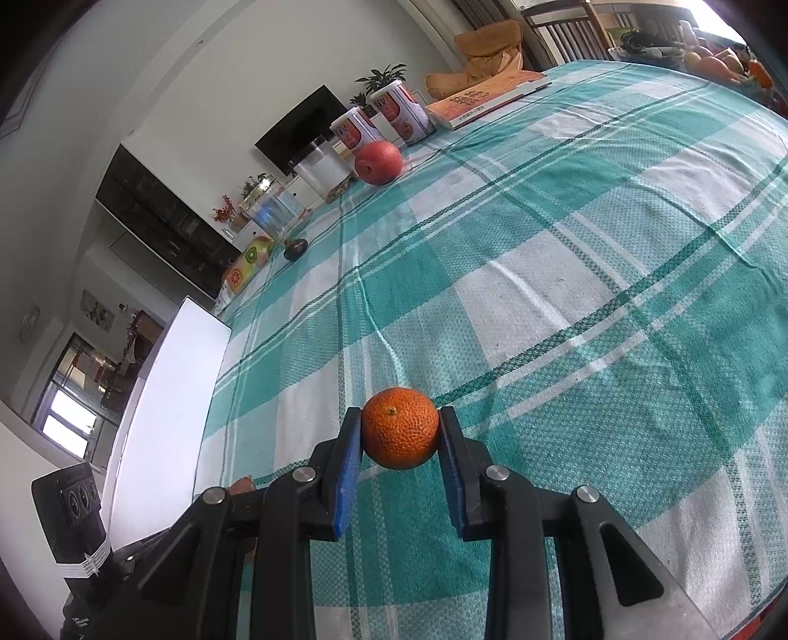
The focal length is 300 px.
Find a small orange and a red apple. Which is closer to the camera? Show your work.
Small orange: pixel (398, 418), depth: about 10.3 cm
Red apple: pixel (378, 161), depth: about 36.0 cm
Compare the depths: 10.3 < 36.0
Closer: small orange
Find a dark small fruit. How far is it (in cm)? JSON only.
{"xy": [294, 247], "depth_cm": 42.1}
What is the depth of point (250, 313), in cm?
43.4
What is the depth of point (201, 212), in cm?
250.1
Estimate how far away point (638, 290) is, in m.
0.11
